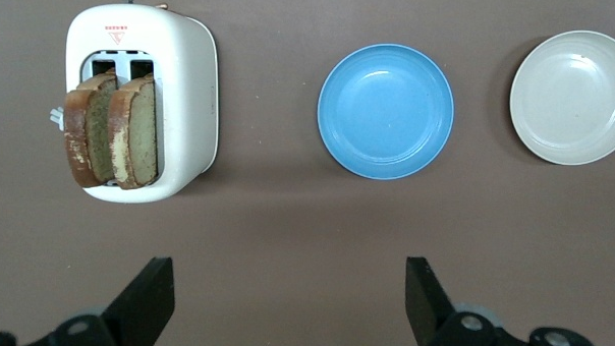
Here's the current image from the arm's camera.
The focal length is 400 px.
Does 0.6 m of forward motion undershoot the white toaster at (184,102), in terms of where the gripper's fingertips end up?
A) Yes
B) No
B) No
Moving the blue plate at (386,110) horizontally to reach the white toaster at (184,102): right or left?
A) right
B) left
B) left
If the camera-carrying gripper advances 0.78 m, do the fingertips stop short of the point even with the blue plate at (386,110)?
A) Yes
B) No
B) No
